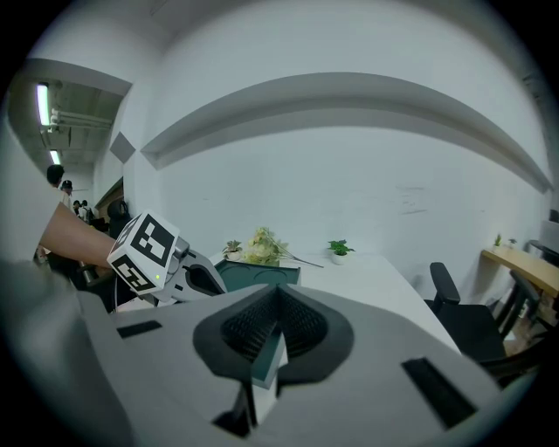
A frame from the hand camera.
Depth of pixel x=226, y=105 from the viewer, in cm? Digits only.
47.5

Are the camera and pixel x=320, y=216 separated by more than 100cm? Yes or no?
No.

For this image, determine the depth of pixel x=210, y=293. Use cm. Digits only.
18.8

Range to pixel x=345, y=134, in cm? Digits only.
46.7

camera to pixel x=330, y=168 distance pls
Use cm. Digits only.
50.9

